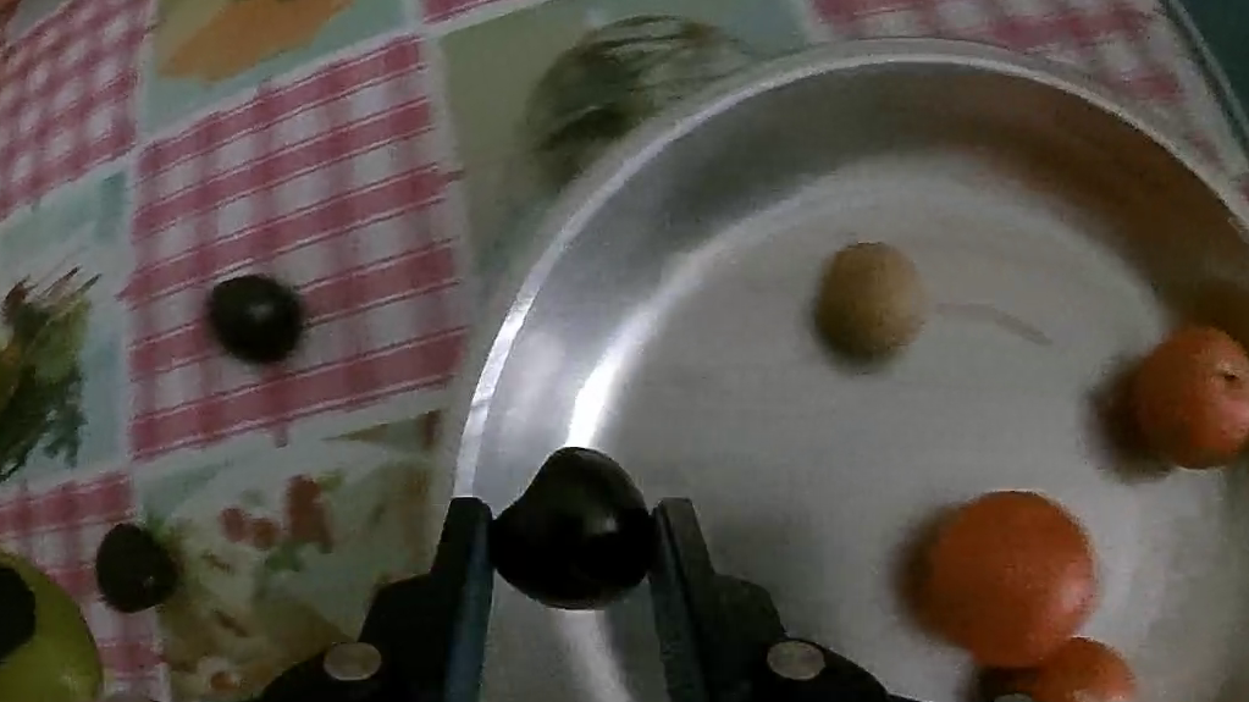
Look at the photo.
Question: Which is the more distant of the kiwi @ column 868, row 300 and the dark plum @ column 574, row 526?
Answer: kiwi

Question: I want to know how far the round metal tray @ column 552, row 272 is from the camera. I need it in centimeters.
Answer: 17

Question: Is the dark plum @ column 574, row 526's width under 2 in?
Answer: Yes.

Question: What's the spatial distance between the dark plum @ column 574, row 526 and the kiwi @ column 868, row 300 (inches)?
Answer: 4

